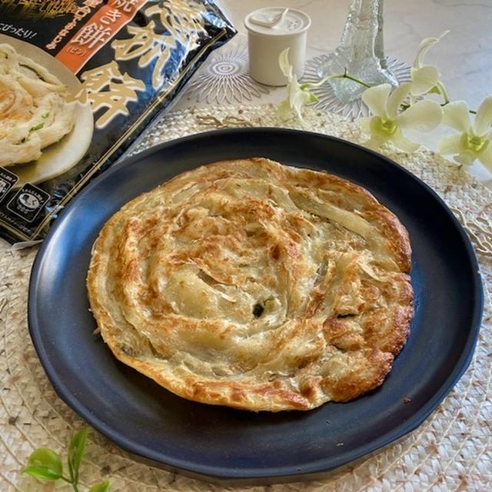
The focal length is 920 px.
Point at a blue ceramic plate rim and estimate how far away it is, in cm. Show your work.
Position in the image: (249, 471)
Opposite edges: (31, 327), (473, 348)
Apparent size = √((473 - 31)² + (348 - 327)²) = 442 px
True size ≈ 24.7 cm
Depth = focal length · true size / apparent size = 920 · 24.7 / 442 = 51.4 cm
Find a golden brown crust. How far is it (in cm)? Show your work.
Position in the image: (254, 287)
Opposite edges: (90, 275), (410, 296)
Apparent size = √((410 - 90)² + (296 - 275)²) = 321 px
True size ≈ 20.2 cm
Depth = focal length · true size / apparent size = 920 · 20.2 / 321 = 57.9 cm
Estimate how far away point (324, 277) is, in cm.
58.7
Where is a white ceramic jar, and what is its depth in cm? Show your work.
Position in the image: (275, 41)
Opposite edges: (267, 84), (283, 8)
Apparent size = √((283 - 267)² + (84 - 8)²) = 78 px
True size ≈ 6.6 cm
Depth = focal length · true size / apparent size = 920 · 6.6 / 78 = 77.8 cm
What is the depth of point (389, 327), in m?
0.558
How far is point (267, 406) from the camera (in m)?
0.520
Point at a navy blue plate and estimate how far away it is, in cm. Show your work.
Position in the image: (228, 427)
Opposite edges: (34, 337), (480, 310)
Apparent size = √((480 - 34)² + (337 - 310)²) = 447 px
True size ≈ 26.8 cm
Depth = focal length · true size / apparent size = 920 · 26.8 / 447 = 55.2 cm
